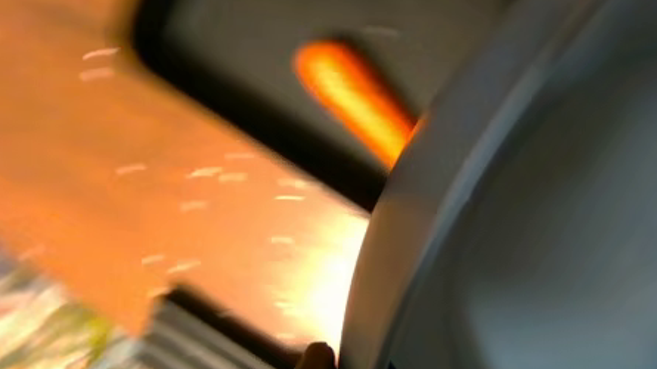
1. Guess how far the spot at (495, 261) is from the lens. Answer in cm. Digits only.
10.9
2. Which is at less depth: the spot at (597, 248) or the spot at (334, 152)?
spot at (597, 248)
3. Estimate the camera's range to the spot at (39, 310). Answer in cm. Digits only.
87.2
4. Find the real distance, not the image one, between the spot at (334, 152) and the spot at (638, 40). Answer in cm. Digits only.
21.7
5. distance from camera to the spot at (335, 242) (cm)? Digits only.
31.8
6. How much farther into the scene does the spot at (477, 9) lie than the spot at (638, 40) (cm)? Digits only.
17.3
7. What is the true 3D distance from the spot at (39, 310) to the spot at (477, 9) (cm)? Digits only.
91.5
